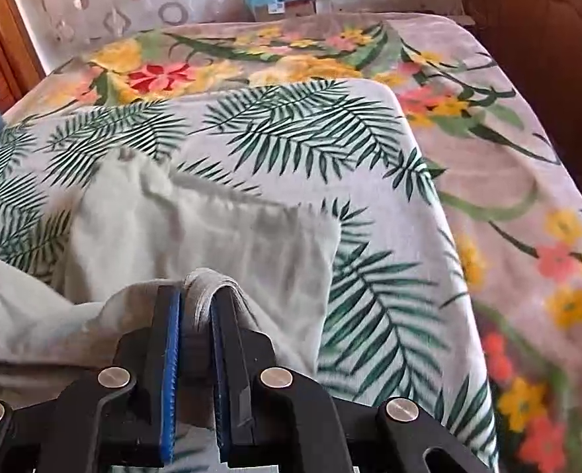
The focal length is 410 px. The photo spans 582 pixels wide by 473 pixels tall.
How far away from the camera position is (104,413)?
65mm

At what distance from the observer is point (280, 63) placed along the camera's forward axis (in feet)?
3.551

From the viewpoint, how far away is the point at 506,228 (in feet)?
2.008

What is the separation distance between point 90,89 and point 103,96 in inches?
3.47

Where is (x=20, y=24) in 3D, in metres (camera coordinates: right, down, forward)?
(-1.537, -1.256, 1.768)

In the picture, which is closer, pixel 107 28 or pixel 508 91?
pixel 508 91

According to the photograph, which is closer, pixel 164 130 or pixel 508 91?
pixel 164 130

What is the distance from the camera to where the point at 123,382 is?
72 millimetres

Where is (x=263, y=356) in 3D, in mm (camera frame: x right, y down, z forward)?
(-5, 28, 92)

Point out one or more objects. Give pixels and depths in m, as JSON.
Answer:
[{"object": "floral blanket", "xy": [527, 208], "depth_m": 0.634}, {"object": "pants", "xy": [196, 234], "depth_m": 0.267}]

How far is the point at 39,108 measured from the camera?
0.989m

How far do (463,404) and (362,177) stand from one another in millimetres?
187

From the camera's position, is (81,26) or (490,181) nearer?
(490,181)

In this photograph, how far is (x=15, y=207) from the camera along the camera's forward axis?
0.339m

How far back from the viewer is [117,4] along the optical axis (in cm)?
180.9

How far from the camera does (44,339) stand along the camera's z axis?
0.477ft

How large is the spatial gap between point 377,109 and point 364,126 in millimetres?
35

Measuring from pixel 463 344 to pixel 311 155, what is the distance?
0.202 m
